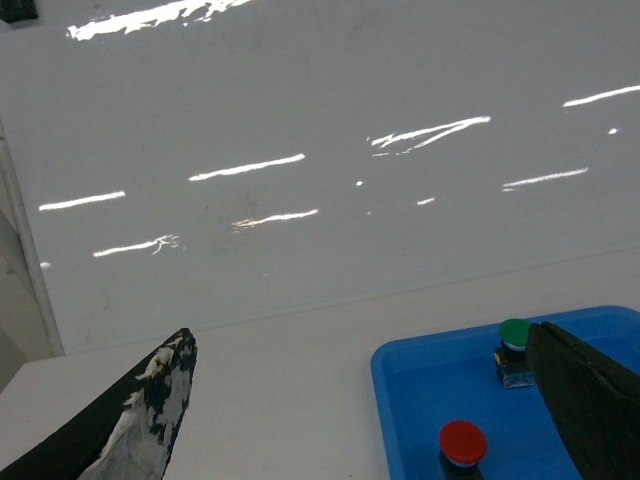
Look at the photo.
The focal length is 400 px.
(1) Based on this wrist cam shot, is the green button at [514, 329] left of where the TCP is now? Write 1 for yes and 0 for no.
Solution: 0
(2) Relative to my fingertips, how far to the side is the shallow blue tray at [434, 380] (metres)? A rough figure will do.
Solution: right: 0.12
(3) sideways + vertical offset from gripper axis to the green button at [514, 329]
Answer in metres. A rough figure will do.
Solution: right: 0.19 and down: 0.22
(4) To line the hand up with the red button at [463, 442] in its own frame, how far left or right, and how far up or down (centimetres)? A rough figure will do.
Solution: right: 10 and down: 24
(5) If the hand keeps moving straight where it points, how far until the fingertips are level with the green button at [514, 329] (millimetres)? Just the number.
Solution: 245
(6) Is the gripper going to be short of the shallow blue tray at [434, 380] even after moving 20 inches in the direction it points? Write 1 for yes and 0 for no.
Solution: 0
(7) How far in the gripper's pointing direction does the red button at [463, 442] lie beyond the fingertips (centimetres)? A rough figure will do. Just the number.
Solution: 13
